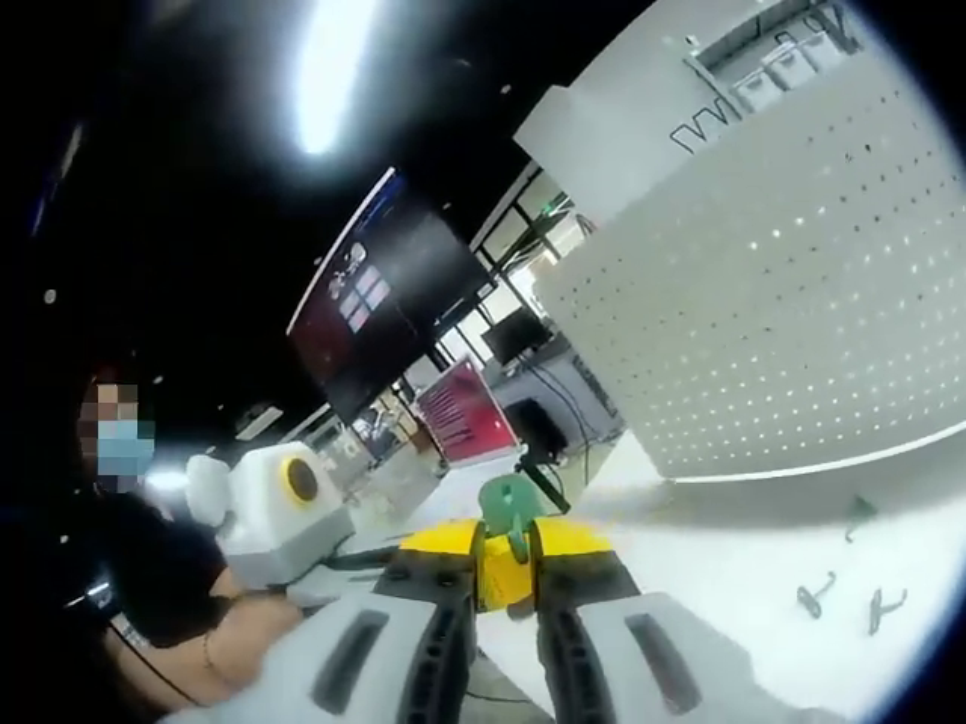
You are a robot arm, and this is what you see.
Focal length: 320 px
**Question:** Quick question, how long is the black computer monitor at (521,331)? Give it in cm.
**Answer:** 56.8

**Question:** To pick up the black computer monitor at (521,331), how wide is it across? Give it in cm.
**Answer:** 34.6

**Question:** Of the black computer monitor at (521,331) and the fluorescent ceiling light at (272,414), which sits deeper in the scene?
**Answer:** fluorescent ceiling light

